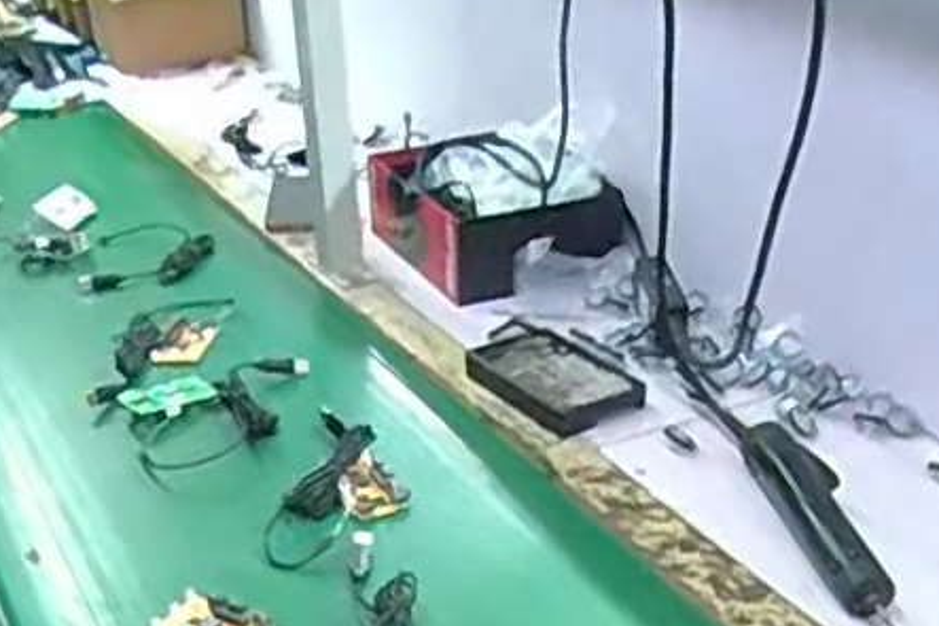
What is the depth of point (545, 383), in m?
1.030
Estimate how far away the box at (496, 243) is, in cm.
128.4
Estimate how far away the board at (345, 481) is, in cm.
91.6
